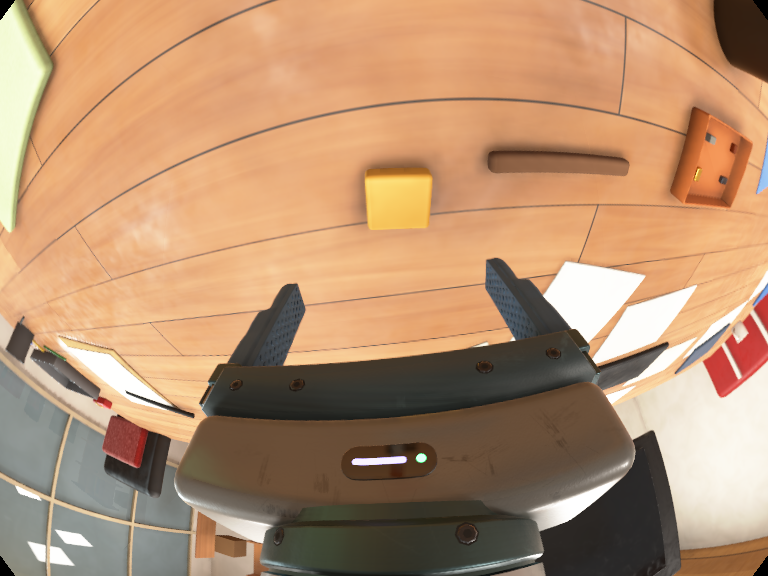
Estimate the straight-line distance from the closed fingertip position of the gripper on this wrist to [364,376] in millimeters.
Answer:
96

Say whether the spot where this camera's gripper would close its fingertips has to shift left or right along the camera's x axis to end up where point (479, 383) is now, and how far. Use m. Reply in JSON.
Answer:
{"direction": "right", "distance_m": 0.018}

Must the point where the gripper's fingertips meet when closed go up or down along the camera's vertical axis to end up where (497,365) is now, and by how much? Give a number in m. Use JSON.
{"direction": "down", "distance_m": 0.022}

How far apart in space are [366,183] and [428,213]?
5.6cm

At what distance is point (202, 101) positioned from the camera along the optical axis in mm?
153

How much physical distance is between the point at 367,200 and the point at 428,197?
0.05 meters

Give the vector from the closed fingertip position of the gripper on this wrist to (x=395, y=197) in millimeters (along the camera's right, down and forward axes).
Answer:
(4, -68, 46)

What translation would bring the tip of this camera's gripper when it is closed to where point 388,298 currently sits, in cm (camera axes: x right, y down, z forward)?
(0.0, 1.4, 15.9)

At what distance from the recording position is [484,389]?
6.2 centimetres

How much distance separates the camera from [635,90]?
0.14 metres

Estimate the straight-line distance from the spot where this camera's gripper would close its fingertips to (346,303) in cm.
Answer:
17.1

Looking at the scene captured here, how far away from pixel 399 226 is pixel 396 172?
0.05 meters

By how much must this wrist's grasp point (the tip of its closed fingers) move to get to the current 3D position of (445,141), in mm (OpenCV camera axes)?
(43, -113, 32)

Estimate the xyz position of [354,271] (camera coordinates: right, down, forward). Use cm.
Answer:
(-3.1, -1.7, 29.1)

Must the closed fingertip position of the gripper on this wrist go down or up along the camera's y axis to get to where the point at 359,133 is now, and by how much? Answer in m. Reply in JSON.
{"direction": "up", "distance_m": 0.115}

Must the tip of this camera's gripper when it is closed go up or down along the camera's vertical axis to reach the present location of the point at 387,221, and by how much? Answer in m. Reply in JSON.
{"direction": "up", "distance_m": 0.053}

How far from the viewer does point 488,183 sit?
0.729ft

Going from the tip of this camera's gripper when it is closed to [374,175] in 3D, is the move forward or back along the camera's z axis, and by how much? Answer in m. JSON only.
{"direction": "forward", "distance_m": 0.036}

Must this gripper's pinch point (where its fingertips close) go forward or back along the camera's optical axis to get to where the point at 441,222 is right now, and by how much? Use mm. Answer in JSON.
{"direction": "forward", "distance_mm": 88}

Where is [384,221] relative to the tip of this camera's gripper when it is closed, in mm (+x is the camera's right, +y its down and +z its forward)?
(-5, -53, 62)
